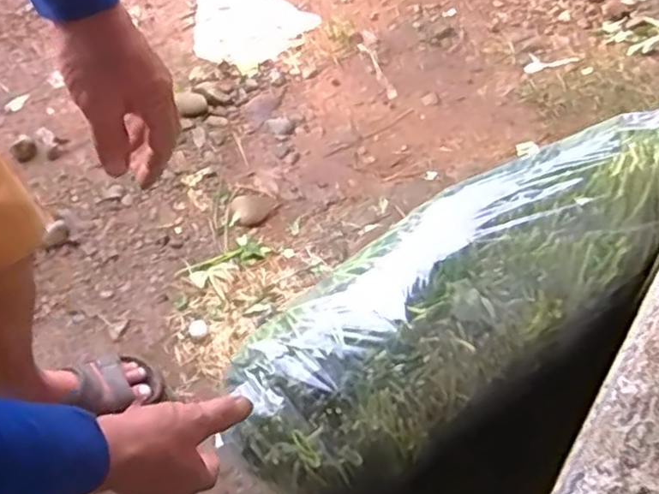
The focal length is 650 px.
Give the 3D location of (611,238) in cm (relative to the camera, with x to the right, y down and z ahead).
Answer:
(37.0, -1.1, 84.6)

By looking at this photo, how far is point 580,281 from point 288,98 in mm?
990

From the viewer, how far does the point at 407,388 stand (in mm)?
707

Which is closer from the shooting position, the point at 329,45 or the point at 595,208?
the point at 595,208

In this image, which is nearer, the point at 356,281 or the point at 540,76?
the point at 356,281

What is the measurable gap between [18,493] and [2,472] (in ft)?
0.11

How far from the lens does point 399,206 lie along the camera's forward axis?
1364mm

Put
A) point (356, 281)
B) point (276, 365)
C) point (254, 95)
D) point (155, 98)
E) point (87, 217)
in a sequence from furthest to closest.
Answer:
point (254, 95) → point (87, 217) → point (356, 281) → point (276, 365) → point (155, 98)

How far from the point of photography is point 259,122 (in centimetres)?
155.5

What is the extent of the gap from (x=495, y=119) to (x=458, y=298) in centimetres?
91.7

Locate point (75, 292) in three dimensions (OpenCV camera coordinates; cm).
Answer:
(-47.7, 8.6, 122.5)

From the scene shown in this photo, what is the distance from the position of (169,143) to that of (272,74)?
1.20 meters

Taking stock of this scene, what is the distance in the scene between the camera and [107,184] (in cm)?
140.2

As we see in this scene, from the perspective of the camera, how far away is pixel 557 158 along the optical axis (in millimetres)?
889

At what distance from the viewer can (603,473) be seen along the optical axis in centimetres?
31.9

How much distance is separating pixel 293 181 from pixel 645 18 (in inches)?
45.24

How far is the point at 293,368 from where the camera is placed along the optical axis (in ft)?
2.25

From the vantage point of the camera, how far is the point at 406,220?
0.85m

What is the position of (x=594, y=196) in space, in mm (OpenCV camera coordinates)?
(353, -67, 861)

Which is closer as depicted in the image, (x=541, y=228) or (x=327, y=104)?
(x=541, y=228)

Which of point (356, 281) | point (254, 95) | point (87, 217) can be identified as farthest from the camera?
point (254, 95)

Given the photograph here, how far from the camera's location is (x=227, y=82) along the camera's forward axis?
5.404 ft

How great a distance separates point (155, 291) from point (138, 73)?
80.8 centimetres
